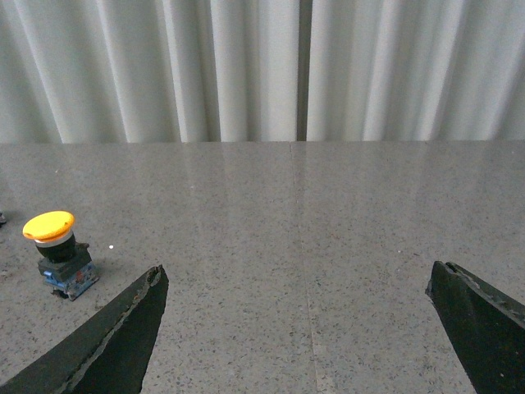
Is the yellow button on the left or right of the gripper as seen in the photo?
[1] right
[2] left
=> [2]
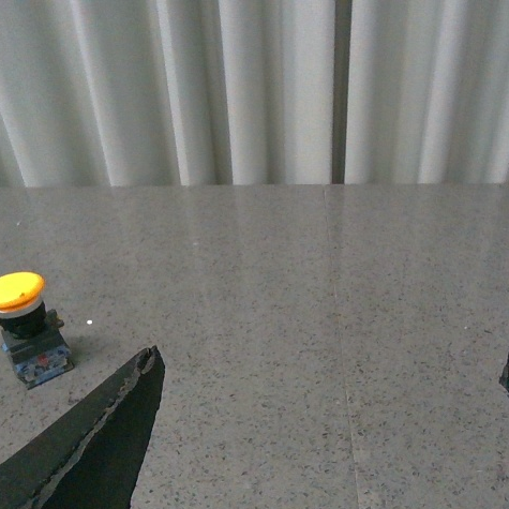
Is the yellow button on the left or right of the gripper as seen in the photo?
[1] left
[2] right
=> [1]
